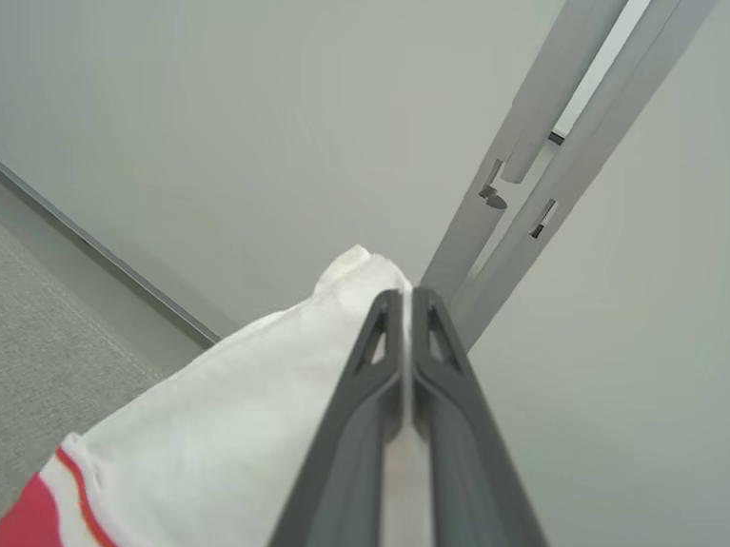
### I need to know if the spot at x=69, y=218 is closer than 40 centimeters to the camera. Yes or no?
No

